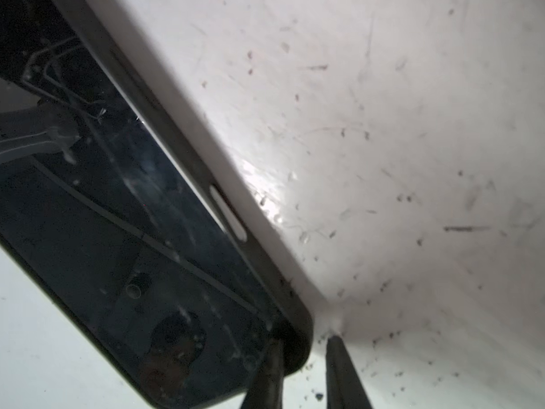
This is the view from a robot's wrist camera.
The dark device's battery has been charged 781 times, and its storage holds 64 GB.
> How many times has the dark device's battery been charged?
781 times
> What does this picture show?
A black, glossy phone-like device lies on a white, speckled surface, with dark gripper tips near its corner at the bottom of the view.
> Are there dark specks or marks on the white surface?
Yes, the white surface has many small dark specks and marks.
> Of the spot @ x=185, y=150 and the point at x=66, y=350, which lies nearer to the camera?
The spot @ x=185, y=150
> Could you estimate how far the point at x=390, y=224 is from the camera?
8.2cm
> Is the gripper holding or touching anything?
Its dark tips are at the corner of the black phone-like device, and one of them seems to be touching it.
